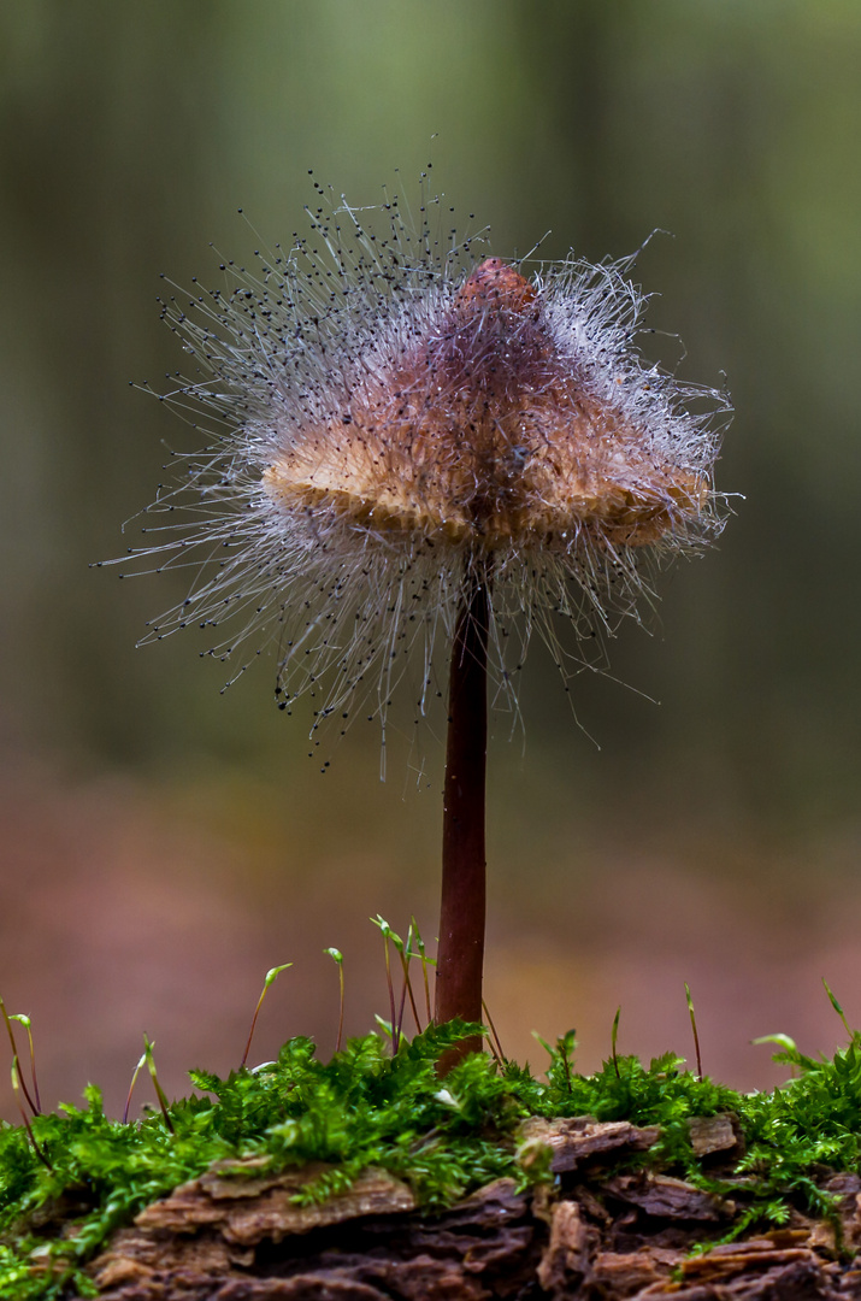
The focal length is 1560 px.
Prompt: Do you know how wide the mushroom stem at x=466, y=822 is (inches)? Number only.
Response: 0.1

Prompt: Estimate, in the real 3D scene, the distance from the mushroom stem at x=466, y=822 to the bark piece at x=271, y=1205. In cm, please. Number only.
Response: 2.7

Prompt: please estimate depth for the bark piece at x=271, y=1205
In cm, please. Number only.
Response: 8.8

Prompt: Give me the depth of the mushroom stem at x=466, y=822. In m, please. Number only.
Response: 0.102

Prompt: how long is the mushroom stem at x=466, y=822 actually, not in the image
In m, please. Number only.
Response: 0.033

